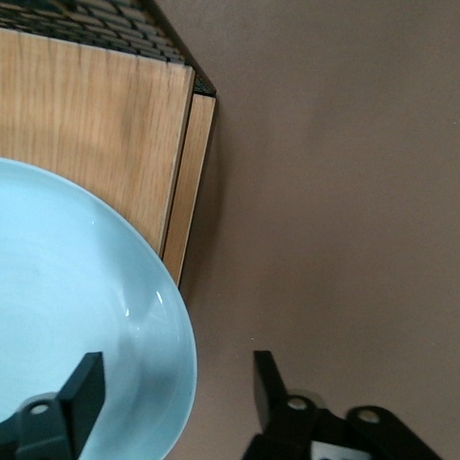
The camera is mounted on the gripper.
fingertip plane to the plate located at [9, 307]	0.016 m
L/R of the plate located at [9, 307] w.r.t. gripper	left
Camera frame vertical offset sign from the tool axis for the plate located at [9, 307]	up
